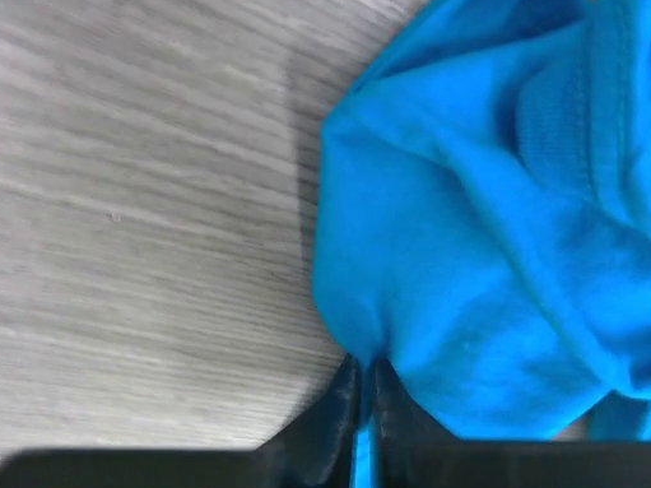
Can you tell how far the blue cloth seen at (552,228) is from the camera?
12.0cm.
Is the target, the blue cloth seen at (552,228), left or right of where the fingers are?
Right.
